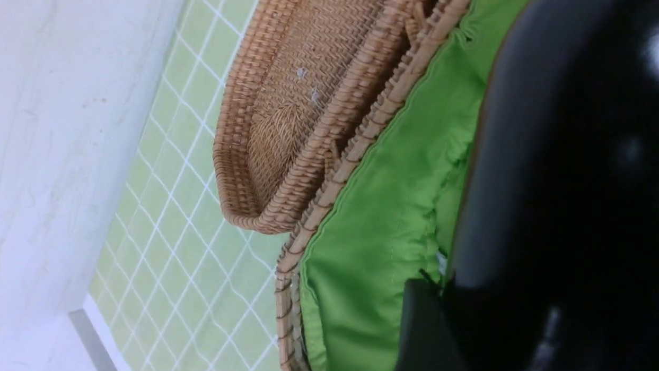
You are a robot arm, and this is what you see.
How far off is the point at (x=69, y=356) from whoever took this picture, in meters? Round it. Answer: 0.68
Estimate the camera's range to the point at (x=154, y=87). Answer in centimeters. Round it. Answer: 54
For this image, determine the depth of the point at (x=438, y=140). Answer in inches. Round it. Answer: 9
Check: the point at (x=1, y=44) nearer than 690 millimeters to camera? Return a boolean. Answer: True
